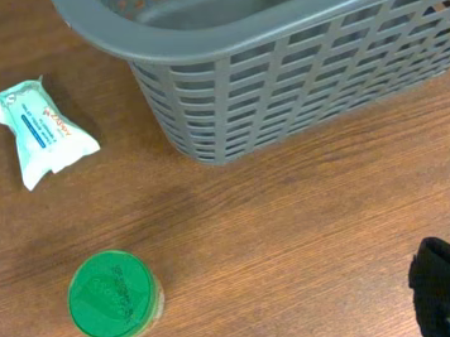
<question>Hit the green-lidded jar seen at (114, 292) from its left side, as seen in the image: would it move toward the picture's middle?</question>
<answer>Yes</answer>
<question>If you convert top-origin pixel y to y-up coordinates using y' = height - y, which has the smaller y', the green-lidded jar seen at (114, 292) or the wipes packet seen at (54, 143)?</question>
<answer>The green-lidded jar</answer>
